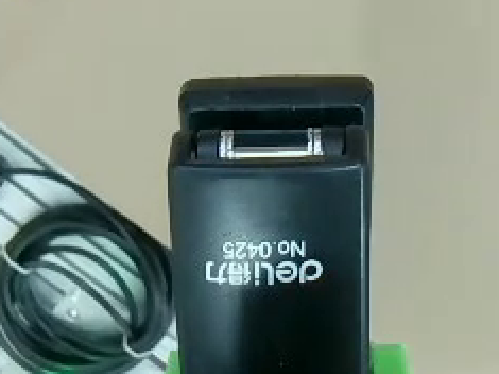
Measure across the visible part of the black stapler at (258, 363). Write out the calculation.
Physical span ≈ 2.6 cm
Endpoints: (182, 366), (373, 360)
Span in pixels = √((373 − 182)² + (366 − 360)²) = 191 px
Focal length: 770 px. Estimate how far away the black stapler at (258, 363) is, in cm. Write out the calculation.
Depth = focal length × physical span ÷ span in pixels = 770 × 2.6 ÷ 191 = 10.5 cm
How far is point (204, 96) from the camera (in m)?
0.11
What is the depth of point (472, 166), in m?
0.41
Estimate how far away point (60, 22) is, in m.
0.39
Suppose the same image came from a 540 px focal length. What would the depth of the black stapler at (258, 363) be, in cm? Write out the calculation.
Depth = focal length × physical span ÷ span in pixels = 540 × 2.6 ÷ 191 = 7.4 cm
